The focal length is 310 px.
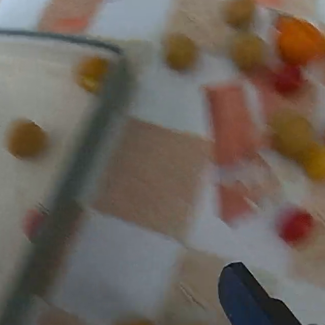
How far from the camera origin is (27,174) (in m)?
0.199

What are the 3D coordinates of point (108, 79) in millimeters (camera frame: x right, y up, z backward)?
(-31, 50, -180)

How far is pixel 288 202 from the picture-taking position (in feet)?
0.585

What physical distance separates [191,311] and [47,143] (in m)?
0.144

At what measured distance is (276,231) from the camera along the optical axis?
0.569ft

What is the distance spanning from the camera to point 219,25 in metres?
0.231

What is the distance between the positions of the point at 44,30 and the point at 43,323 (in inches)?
9.67

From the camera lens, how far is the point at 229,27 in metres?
0.228

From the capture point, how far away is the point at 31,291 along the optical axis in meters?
0.172

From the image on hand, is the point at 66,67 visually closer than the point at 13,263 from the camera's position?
No

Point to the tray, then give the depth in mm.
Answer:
(89,145), 184 mm

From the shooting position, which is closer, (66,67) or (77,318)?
(77,318)

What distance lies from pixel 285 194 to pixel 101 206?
11.5 cm

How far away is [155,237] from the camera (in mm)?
181

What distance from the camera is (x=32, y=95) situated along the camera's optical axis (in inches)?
8.66

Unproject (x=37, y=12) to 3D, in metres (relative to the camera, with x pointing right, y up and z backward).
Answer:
(-0.115, 0.151, -0.266)

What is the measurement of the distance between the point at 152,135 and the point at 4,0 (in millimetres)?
238

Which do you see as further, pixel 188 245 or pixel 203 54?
pixel 203 54
